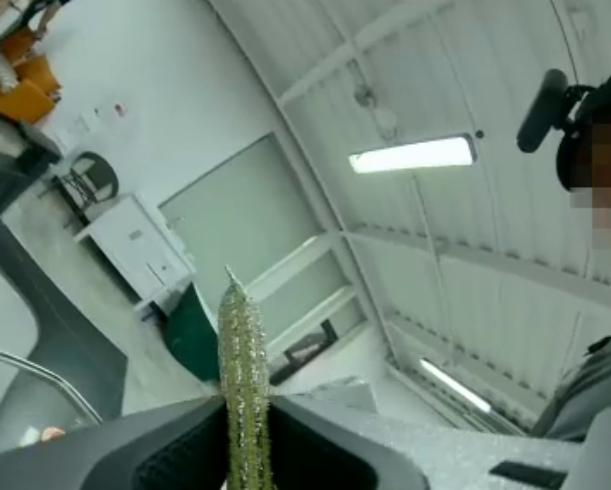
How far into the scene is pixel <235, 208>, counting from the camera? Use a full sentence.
Pixel <235, 208> appears at a camera distance of 3.337 meters.
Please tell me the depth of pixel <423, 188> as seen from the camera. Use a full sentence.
The z-distance from the camera to pixel <423, 188> is 2.482 meters.
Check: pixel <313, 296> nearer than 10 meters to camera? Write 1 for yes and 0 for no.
1
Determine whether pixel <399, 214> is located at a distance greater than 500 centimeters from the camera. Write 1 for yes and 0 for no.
0
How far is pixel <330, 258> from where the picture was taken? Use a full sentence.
The camera sees pixel <330, 258> at a depth of 4.194 meters.
